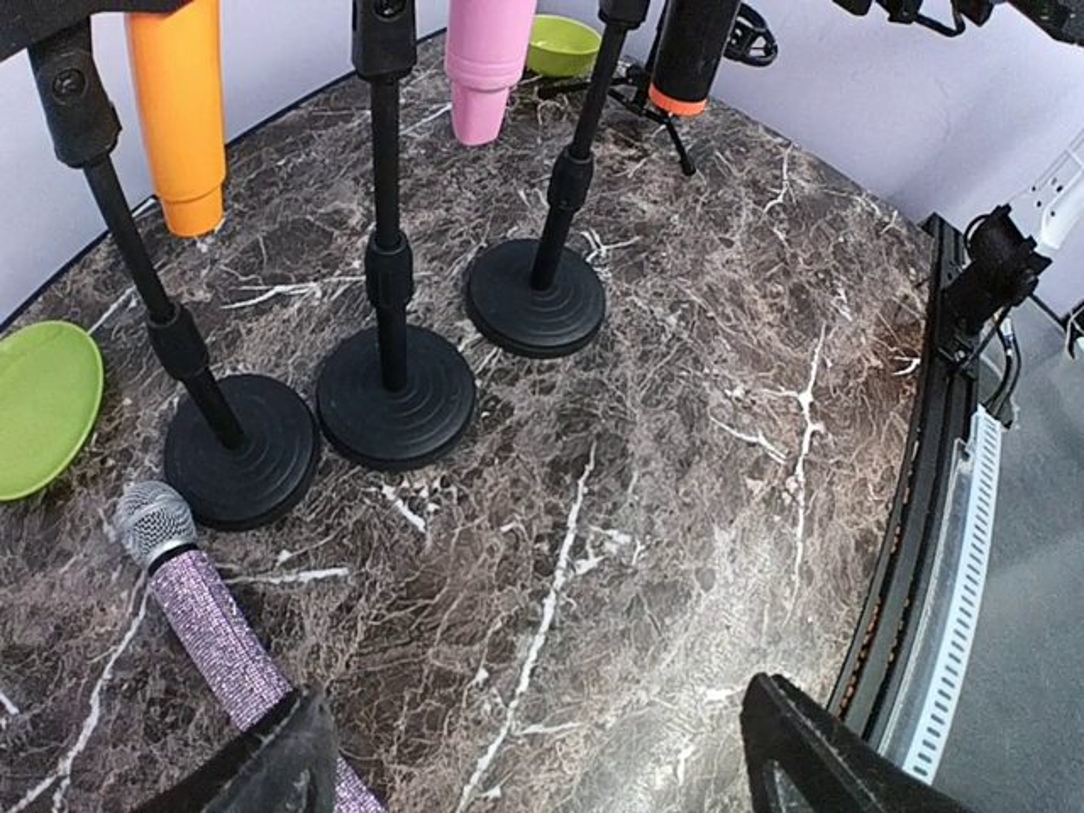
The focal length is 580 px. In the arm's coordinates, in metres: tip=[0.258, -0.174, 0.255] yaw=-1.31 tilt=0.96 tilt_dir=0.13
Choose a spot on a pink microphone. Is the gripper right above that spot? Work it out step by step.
Pink microphone: pixel (486, 29)
Spot straight below the gripper: (464, 718)
Error right in the picture ≈ -0.019 m, ignoring height (the point only appears right of the landing spot because of the viewpoint)
Error up in the picture ≈ 0.209 m
Picture right, in the arm's axes = (cos(yaw), sin(yaw)) = (cos(-1.31), sin(-1.31)) = (0.258, -0.966)
Picture up, in the arm's axes = (-sin(yaw), cos(yaw)) = (0.966, 0.258)
Move = error right × picture right + error up × picture up = -0.019 × (0.258, -0.966) + 0.209 × (0.966, 0.258) = (0.197, 0.072) m
Goal = tip + move = (0.258, -0.174) + (0.197, 0.072) = (0.455, -0.102) m
Distance to move = √(0.197² + 0.072²) = 0.210 m
Lined up (within 0.02 m)? 0.210 ≥ 0.02, so no
